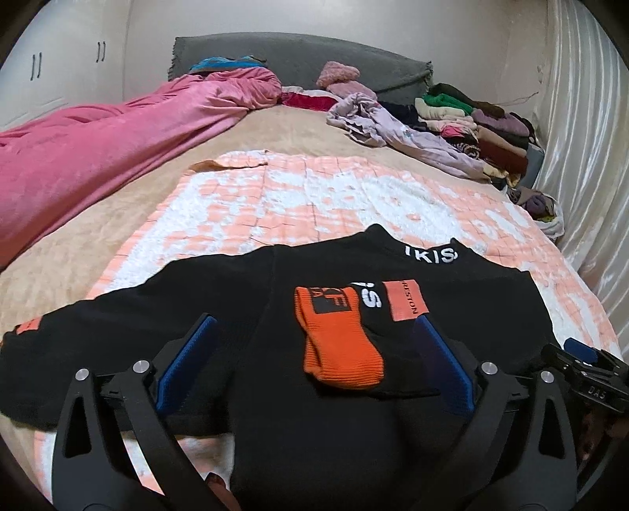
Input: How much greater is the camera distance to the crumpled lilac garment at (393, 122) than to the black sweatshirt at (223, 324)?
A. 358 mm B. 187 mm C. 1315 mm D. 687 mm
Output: D
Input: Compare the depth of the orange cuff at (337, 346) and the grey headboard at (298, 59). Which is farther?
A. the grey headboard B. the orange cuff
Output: A
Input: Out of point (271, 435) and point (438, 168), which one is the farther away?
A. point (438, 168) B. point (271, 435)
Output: A
